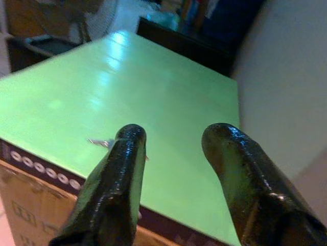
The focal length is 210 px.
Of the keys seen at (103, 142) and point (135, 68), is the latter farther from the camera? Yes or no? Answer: Yes.
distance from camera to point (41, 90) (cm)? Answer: Around 37 centimeters.
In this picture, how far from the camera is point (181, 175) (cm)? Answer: Point (181, 175) sits about 32 centimeters away.
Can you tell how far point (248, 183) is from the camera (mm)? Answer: 66 millimeters or so.
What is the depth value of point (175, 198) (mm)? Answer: The camera is 285 millimeters from point (175, 198).
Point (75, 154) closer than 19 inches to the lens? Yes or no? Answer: Yes.
